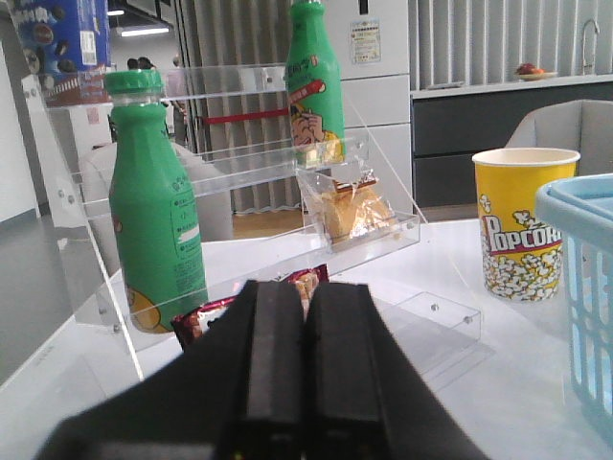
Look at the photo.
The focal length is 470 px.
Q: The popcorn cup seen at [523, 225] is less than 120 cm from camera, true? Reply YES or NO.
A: YES.
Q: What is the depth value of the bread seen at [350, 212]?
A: 50.3 cm.
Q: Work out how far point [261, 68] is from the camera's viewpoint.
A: 57.1 cm.
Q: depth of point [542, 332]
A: 52.2 cm.
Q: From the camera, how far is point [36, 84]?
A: 44.6 cm.
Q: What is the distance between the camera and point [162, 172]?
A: 36.5 cm.
